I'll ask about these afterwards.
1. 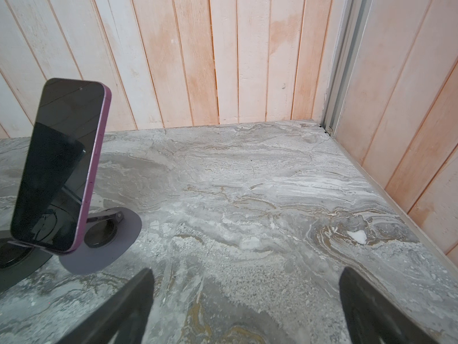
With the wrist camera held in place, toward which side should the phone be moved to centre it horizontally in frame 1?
right

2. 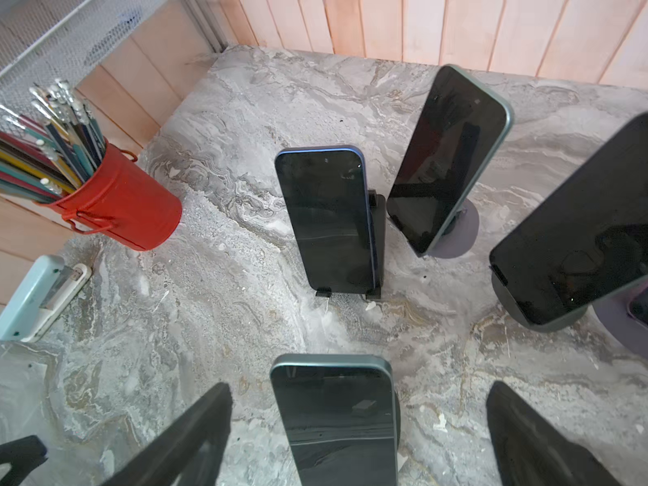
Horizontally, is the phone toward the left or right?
right

